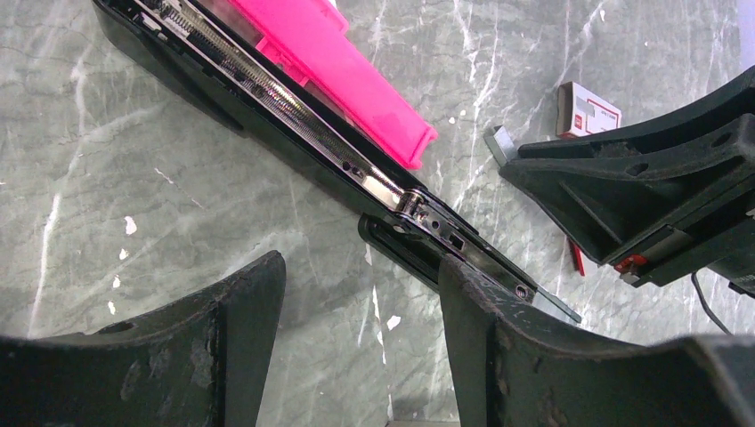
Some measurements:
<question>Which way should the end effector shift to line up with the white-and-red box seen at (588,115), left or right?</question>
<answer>right</answer>
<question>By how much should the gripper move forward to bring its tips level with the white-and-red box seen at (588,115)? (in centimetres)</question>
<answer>16.0</answer>
